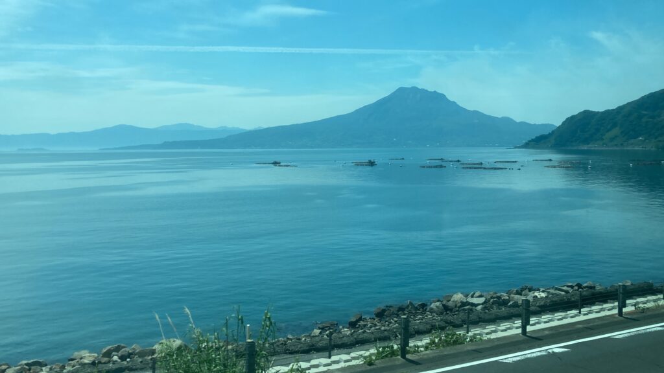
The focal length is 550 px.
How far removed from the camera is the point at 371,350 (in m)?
13.9

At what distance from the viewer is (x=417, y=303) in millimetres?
22938

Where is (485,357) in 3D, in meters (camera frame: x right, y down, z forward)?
(2.65, 2.96, 9.52)

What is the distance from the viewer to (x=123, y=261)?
3300 cm

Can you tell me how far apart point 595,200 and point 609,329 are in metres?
56.8

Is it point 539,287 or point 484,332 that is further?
point 539,287

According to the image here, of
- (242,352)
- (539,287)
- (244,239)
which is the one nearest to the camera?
(242,352)

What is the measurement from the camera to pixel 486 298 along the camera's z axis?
72.2 ft

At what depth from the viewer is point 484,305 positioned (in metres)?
21.4

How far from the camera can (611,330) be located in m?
11.1

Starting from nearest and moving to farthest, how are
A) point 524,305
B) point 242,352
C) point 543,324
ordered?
1. point 242,352
2. point 524,305
3. point 543,324

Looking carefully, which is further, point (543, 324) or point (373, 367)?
point (543, 324)

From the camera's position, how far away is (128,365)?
10477mm

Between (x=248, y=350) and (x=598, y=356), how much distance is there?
19.7 feet

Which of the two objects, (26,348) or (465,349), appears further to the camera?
(26,348)

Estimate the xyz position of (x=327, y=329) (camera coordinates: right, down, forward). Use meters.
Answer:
(-0.18, 5.16, 19.88)

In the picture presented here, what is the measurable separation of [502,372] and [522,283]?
19.4 metres

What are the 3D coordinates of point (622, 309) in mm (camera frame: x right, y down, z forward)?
(6371, 2712, 12086)

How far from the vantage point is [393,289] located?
26156 mm

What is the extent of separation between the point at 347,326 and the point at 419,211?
1427 inches

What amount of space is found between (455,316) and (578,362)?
8068 millimetres

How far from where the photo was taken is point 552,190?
76.6 meters

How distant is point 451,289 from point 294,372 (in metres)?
18.2
